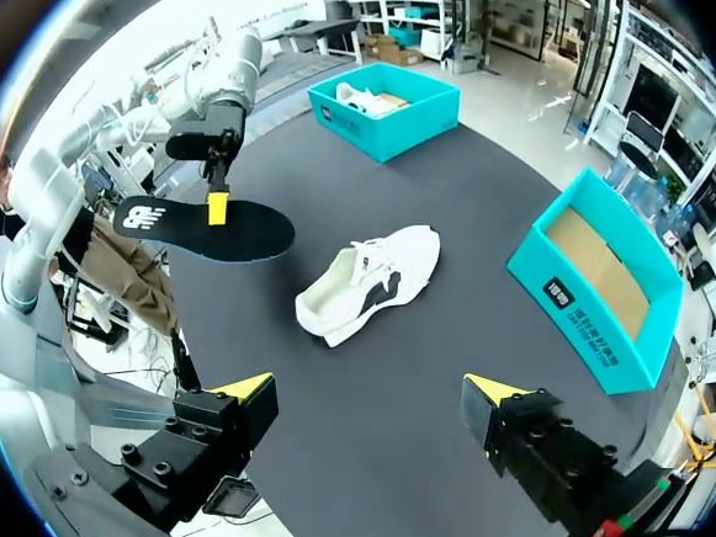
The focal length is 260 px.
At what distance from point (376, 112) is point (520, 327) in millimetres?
631

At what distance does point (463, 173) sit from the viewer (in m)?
0.58

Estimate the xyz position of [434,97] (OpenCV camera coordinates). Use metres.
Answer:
(0.188, -0.443, 0.540)

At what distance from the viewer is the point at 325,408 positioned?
1.309ft

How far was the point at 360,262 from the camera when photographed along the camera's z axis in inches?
14.18

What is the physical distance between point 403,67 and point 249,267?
3.49 meters

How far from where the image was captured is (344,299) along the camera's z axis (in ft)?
1.33

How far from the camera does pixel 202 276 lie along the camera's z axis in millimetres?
584

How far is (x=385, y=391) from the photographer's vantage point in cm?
39.6

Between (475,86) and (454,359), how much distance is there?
3.09 metres

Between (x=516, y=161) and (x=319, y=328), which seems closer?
(x=319, y=328)

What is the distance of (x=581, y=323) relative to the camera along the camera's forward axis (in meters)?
0.31

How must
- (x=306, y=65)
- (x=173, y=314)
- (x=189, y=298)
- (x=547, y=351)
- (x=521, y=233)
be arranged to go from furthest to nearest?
(x=173, y=314)
(x=306, y=65)
(x=189, y=298)
(x=521, y=233)
(x=547, y=351)

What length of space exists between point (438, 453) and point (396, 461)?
71 mm

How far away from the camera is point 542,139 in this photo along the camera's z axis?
1.67 meters

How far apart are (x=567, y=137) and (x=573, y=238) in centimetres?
232.5

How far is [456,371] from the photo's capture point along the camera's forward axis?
0.39m

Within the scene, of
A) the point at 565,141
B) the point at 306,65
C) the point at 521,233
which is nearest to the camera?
the point at 521,233

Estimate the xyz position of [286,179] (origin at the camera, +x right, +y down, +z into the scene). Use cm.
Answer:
(-20.1, -25.1, 67.7)

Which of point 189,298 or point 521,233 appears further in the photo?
point 189,298

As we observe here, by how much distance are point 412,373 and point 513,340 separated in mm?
193

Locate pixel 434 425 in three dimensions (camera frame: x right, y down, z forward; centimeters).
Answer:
(12.3, 25.6, 35.4)

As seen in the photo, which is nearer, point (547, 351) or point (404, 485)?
point (404, 485)
